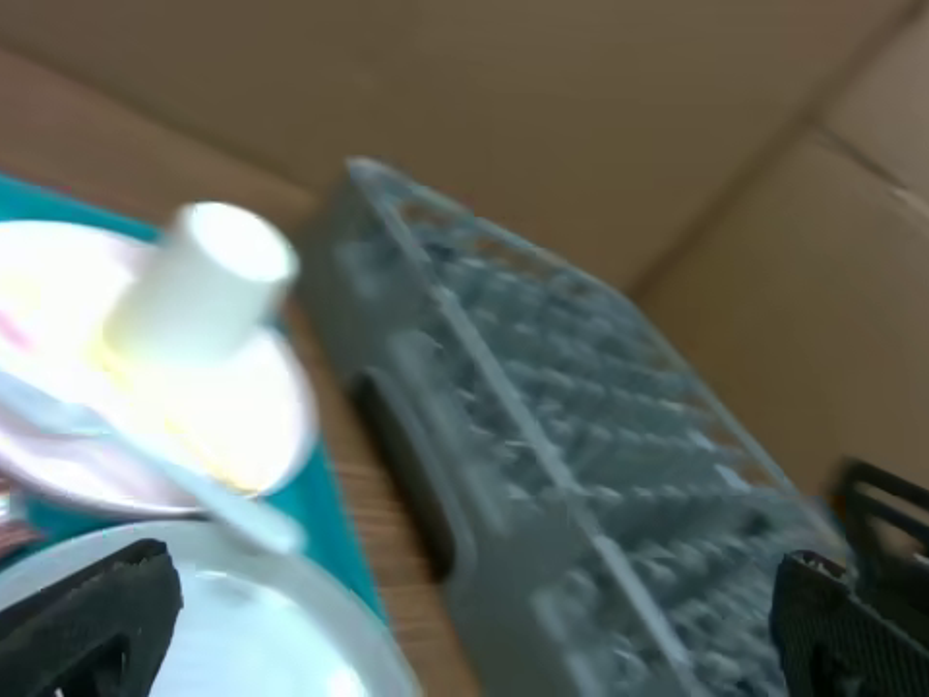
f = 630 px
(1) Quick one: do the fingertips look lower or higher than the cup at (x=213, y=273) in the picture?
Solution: In the picture, the fingertips appear lower than the cup at (x=213, y=273).
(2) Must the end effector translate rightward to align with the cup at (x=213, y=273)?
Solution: no
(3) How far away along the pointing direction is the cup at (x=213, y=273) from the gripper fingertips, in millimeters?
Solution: 206 millimeters along the approach axis.
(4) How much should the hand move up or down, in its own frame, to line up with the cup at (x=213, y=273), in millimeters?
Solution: It's 24 millimeters down.
